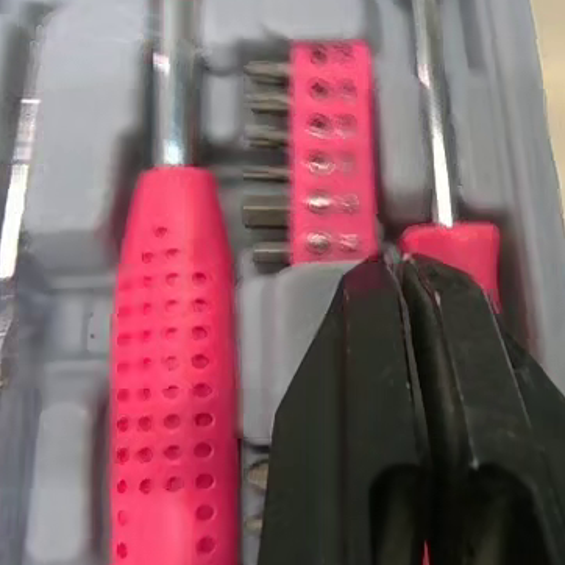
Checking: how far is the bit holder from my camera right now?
Around 11.8 centimeters
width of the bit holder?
Around 1.7 centimeters
